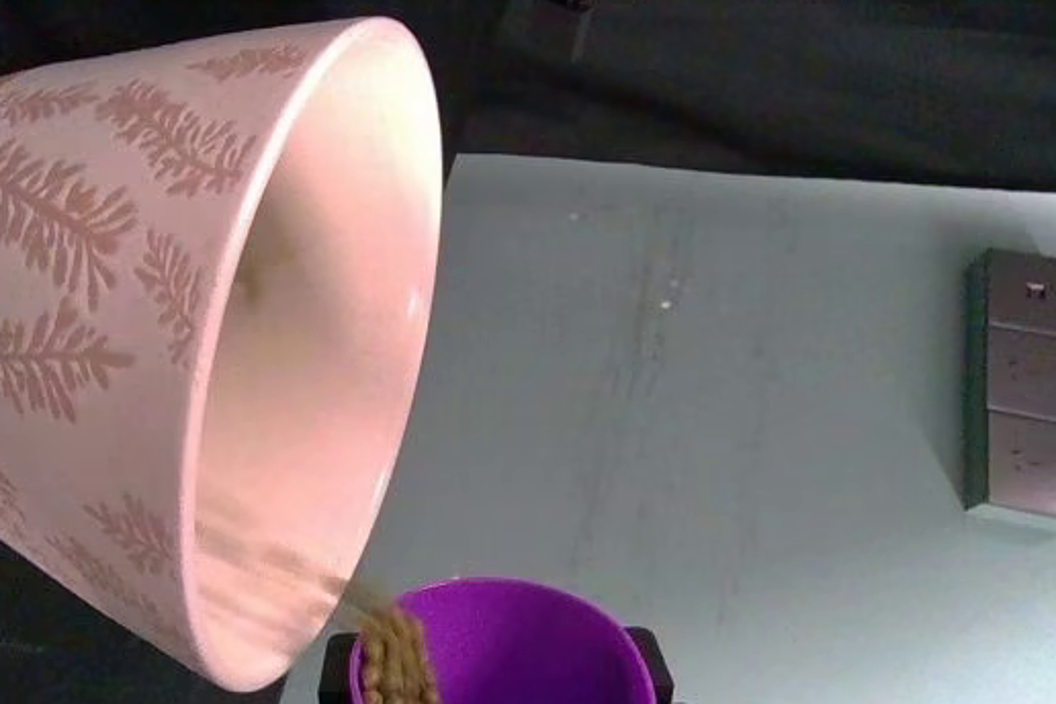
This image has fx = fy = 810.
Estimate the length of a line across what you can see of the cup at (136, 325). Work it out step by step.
True span ~ 9.1 cm
Opposite edges: (71, 587), (208, 39)
Span in the image = sqrt((208 - 71)**2 + (587 - 39)**2) = 565 px
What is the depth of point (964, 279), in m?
0.799
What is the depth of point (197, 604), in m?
0.113
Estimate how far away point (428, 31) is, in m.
0.439
